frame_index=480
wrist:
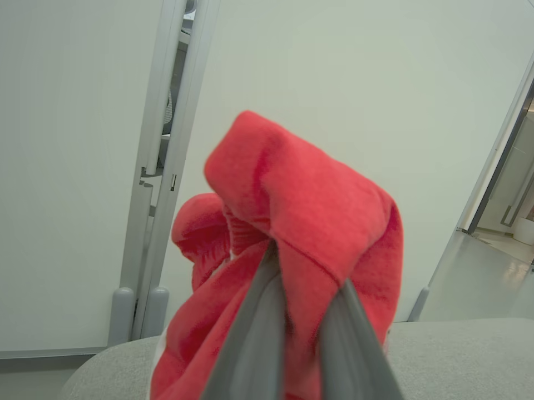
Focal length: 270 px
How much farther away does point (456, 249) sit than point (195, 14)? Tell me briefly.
by 2218 mm
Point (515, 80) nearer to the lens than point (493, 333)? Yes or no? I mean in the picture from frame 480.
no
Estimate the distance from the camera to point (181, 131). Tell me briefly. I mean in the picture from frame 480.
Roughly 555 mm.
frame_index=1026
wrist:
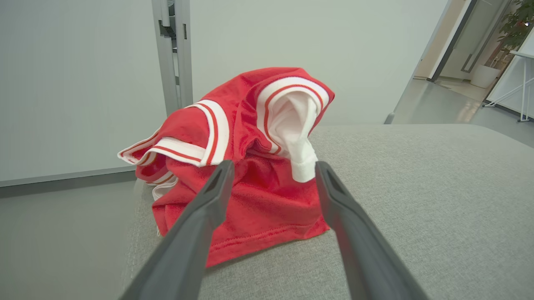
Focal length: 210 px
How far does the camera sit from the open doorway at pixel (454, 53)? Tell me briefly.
Close to 3107 mm.
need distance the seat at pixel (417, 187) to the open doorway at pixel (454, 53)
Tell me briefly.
Around 4247 mm, point to point.
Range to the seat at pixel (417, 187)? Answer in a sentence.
It's about 306 mm away.
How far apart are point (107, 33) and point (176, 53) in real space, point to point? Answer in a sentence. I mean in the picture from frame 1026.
My estimate is 156 mm.
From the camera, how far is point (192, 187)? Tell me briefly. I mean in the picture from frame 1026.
About 164 mm from the camera.
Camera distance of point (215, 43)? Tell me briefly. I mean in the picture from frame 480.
Approximately 517 mm.
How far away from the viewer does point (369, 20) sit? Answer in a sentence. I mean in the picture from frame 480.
I'd say 586 mm.
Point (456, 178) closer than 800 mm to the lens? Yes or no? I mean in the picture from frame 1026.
yes
